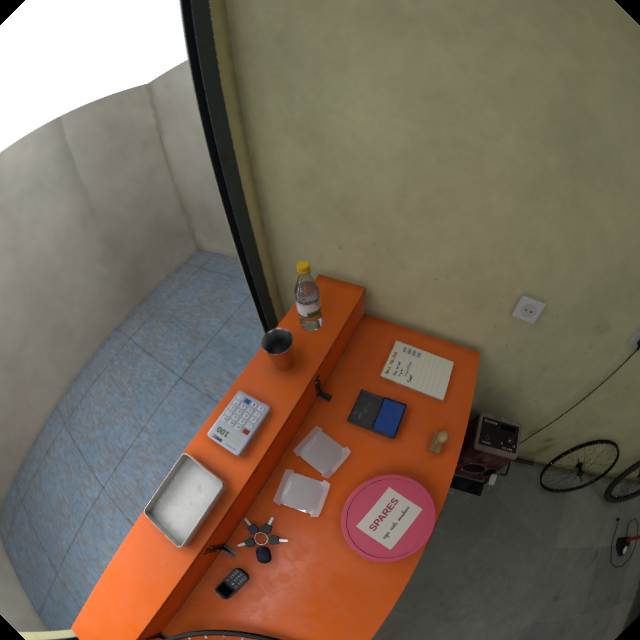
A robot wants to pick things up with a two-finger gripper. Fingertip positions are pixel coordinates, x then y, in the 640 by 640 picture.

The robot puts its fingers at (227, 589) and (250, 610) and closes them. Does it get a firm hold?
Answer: No

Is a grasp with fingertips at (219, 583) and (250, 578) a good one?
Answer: No

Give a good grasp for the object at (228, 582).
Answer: [[219, 572], [249, 590]]

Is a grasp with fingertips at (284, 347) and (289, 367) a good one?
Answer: Yes

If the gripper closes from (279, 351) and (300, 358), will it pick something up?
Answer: Yes

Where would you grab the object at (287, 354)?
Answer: [[267, 362], [298, 352]]

